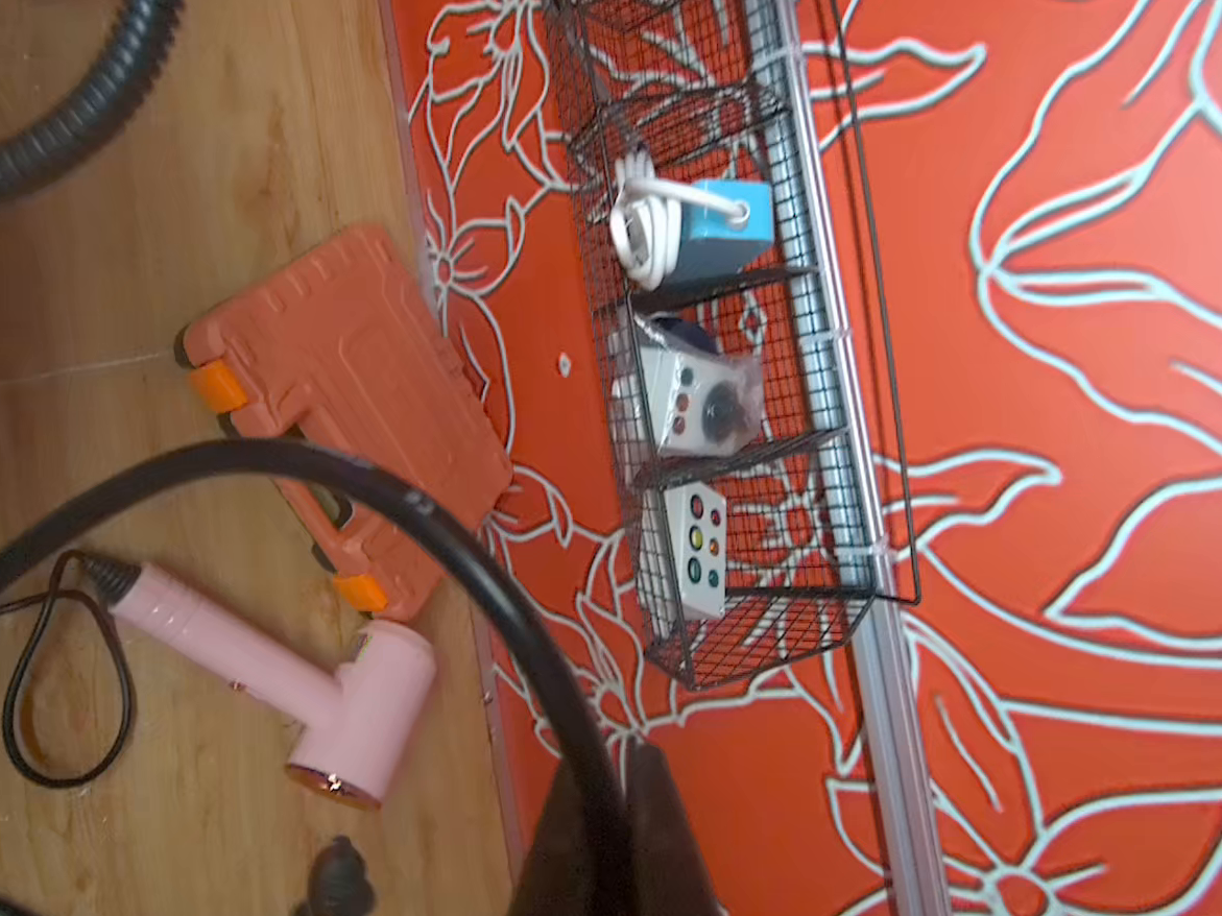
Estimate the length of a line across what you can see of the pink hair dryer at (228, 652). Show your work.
Actual size ~ 19.5 cm
Edges: (109, 603), (411, 729)
Apparent size = sqrt((411 - 109)**2 + (729 - 603)**2) = 327 px
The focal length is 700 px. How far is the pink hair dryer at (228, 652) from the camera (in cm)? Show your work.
Distance from the camera = focal length * actual size / apparent size = 700 * 19.5 / 327 = 41.7 cm
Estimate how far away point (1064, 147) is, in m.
0.428
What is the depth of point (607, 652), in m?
0.675
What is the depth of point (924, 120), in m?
0.465
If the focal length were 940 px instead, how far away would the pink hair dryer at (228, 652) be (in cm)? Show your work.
Distance from the camera = focal length * actual size / apparent size = 940 * 19.5 / 327 = 56.1 cm
